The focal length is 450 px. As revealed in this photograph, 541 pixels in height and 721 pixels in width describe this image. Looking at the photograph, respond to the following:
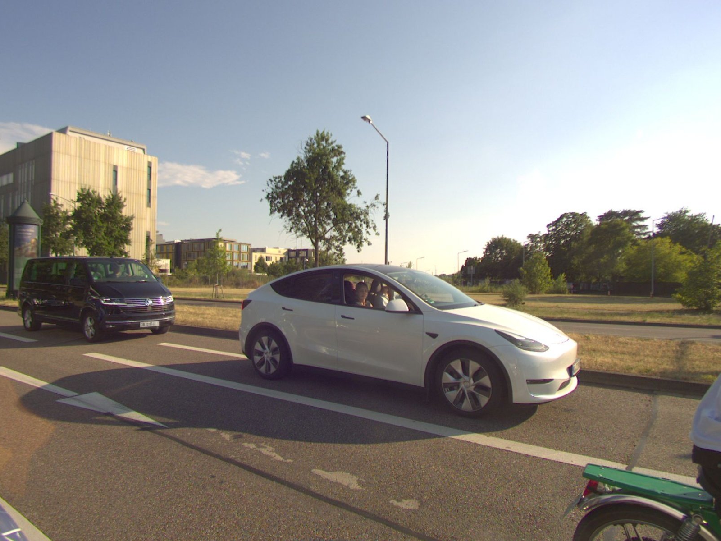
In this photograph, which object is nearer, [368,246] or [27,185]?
[368,246]

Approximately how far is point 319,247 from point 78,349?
840 inches

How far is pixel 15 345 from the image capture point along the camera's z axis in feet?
30.5

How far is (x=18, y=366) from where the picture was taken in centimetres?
708

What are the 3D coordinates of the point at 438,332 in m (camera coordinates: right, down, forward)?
(0.82, 0.64, 4.83)

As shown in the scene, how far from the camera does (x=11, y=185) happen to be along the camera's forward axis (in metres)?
76.0

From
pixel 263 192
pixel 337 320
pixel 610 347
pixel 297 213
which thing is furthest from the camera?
pixel 297 213

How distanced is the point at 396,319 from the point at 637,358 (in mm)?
5042

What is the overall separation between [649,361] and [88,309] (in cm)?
1107

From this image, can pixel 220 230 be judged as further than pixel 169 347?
Yes

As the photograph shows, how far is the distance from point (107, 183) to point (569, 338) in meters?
84.5

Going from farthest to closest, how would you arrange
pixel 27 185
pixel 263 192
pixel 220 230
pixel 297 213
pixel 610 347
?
1. pixel 27 185
2. pixel 220 230
3. pixel 297 213
4. pixel 263 192
5. pixel 610 347

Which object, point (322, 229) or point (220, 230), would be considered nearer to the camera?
point (322, 229)

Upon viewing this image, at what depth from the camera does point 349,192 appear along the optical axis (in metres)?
29.5

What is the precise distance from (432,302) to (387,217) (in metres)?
23.7

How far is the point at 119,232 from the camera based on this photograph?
151 ft

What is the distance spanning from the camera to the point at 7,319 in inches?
590

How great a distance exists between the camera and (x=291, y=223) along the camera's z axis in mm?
30316

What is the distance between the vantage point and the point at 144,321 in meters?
9.72

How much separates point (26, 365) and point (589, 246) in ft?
280

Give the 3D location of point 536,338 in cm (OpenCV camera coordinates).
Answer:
(178, 67, 471)

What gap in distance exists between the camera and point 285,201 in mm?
28865

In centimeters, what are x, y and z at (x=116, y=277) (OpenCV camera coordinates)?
(-629, 17, 1118)
